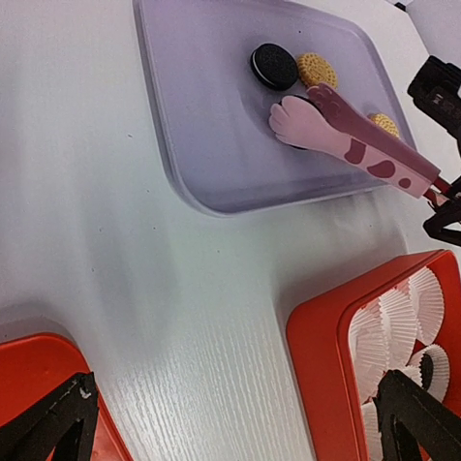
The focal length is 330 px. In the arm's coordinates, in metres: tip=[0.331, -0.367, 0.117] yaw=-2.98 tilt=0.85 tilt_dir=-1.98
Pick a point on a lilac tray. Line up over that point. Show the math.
Lilac tray: at (226, 162)
Spot straight below the gripper: (143, 352)
Gap right in the image ≈ 0.051 m
Gap up in the image ≈ 0.129 m
Image right, in the arm's axes = (cos(yaw), sin(yaw)) = (cos(-2.98), sin(-2.98)) = (-0.987, -0.161)
Image up, in the arm's axes = (-sin(yaw), cos(yaw)) = (0.161, -0.987)
Move = gap right × image right + gap up × image up = 0.051 × (-0.987, -0.161) + 0.129 × (0.161, -0.987) = (-0.030, -0.136) m
Target = tip + move = (0.331, -0.367) + (-0.030, -0.136) = (0.301, -0.503) m
Length of the move = √((-0.030)² + (-0.136)²) = 0.139 m
Lined up already (within 0.02 m)? 0.139 ≥ 0.02, so no
